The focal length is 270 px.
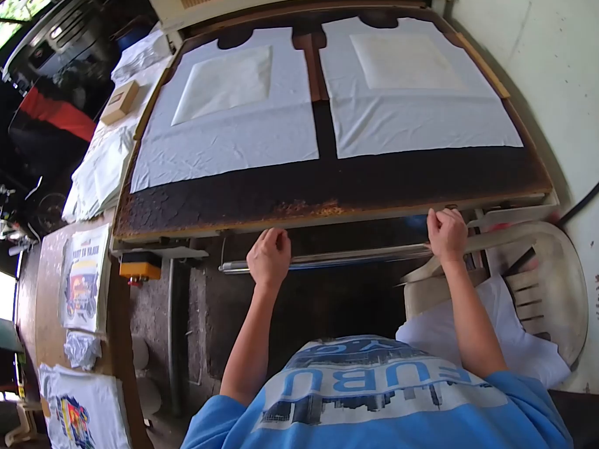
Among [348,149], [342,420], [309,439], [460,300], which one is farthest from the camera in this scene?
[348,149]

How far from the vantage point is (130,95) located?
1.244m

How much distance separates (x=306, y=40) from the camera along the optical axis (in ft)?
2.685

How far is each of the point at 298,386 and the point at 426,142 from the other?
59.6cm

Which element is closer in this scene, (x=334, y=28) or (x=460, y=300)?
(x=460, y=300)

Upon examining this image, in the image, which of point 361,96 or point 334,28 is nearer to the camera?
point 361,96

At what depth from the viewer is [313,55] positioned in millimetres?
774

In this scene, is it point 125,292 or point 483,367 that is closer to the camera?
point 483,367

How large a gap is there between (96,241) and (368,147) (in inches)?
40.48

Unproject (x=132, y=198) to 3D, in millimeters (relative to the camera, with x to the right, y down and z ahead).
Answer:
(-486, -75, 670)

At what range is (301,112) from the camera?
674 mm

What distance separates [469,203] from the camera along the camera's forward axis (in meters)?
0.551

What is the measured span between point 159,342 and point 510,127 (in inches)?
80.47

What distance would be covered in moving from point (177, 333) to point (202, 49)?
4.957ft

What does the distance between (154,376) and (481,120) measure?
6.751 feet

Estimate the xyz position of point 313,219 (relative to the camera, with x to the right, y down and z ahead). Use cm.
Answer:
(3.0, -1.0, 56.1)

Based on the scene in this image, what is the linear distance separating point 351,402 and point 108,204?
111.1cm

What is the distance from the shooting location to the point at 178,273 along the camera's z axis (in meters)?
1.548

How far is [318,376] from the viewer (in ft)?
0.869

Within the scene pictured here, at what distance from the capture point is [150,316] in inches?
59.77

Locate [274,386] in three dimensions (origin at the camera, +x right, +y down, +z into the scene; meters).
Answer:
(-0.030, 0.186, 0.267)

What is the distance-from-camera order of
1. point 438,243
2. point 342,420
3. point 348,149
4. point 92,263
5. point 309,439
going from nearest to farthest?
point 309,439 → point 342,420 → point 438,243 → point 348,149 → point 92,263

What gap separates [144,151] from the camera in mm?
728
